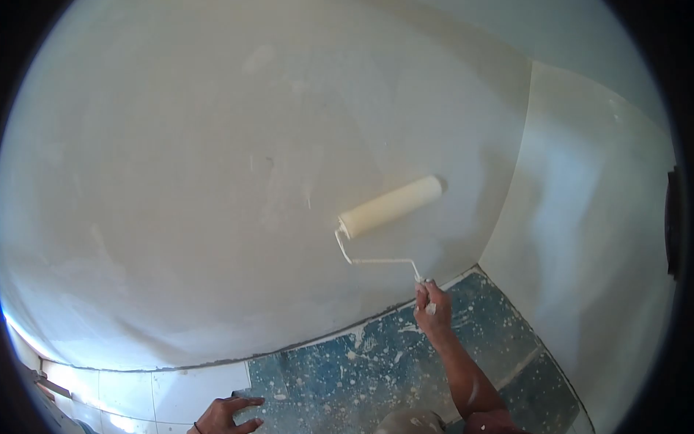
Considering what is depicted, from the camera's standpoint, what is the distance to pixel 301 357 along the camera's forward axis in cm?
68.6

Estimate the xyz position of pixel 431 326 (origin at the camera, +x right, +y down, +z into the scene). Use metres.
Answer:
(0.176, 0.222, 0.400)

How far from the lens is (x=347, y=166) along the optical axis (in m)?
0.40

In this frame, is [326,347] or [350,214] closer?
[350,214]

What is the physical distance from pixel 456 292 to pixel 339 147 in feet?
2.78

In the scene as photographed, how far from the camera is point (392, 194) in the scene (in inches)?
17.72

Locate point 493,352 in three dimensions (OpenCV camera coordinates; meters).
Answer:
(0.580, 0.523, 0.623)

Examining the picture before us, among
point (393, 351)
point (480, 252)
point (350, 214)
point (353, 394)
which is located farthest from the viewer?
point (480, 252)

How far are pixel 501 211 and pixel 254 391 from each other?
1183 mm

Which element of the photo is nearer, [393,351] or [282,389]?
[282,389]

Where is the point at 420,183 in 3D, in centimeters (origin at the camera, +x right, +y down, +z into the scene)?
(15.8, -7.1, 46.2)

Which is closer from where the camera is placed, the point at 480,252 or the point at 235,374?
the point at 235,374

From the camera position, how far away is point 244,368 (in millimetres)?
626

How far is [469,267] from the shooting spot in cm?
97.3

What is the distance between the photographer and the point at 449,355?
36.6cm

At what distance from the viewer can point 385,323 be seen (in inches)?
30.93

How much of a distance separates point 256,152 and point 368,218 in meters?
0.24

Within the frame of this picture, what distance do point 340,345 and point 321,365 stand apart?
10.3 cm

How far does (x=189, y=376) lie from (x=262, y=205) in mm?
833

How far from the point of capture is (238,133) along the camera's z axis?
0.968 feet

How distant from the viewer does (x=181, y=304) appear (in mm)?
392

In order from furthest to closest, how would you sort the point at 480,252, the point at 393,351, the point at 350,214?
the point at 480,252 → the point at 393,351 → the point at 350,214

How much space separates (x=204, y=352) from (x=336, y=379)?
470 millimetres
